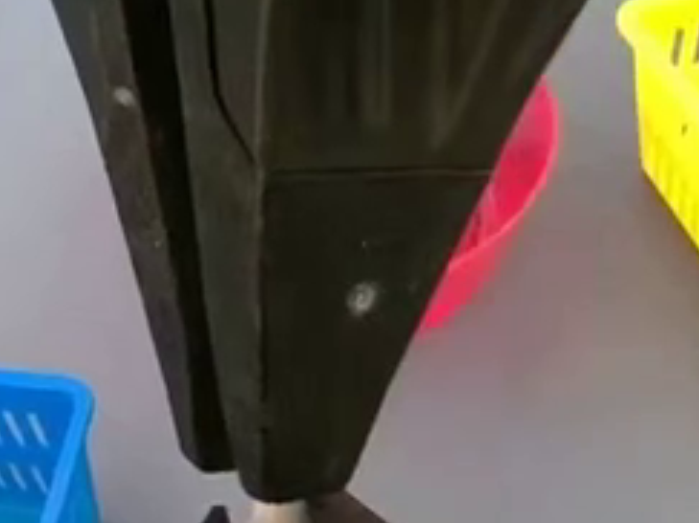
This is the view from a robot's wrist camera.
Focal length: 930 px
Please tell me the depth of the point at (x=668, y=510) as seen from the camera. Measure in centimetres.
25 cm.
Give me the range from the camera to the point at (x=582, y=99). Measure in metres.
0.34 m.
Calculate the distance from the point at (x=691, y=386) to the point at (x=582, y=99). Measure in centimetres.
11 cm.
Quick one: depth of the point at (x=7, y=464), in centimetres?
24 cm.
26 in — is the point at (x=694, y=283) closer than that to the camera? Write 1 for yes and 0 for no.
1
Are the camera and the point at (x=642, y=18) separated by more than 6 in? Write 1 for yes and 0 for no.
1
